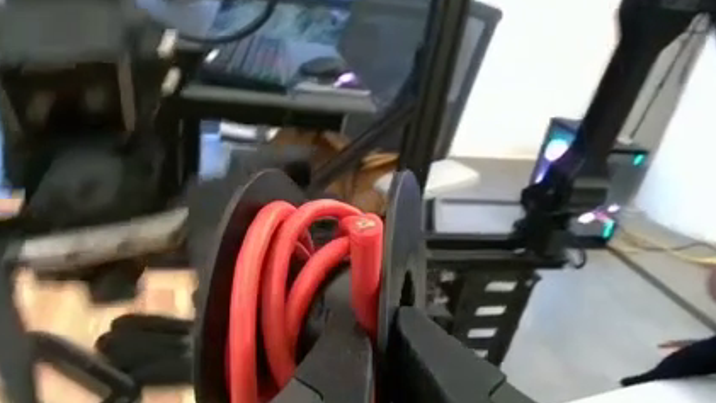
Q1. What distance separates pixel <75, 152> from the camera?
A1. Looks like 8.3 in.

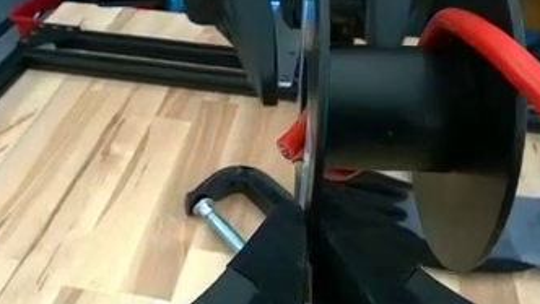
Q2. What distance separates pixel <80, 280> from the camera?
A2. Looks like 16.1 in.

